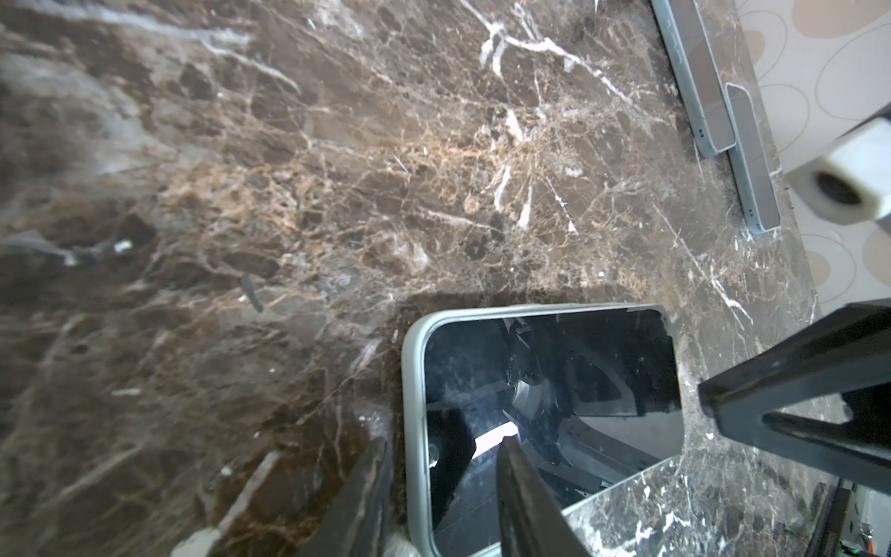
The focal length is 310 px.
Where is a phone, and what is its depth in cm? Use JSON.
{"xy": [747, 155], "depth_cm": 32.0}
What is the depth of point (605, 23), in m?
0.227
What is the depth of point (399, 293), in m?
0.111
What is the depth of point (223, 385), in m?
0.082
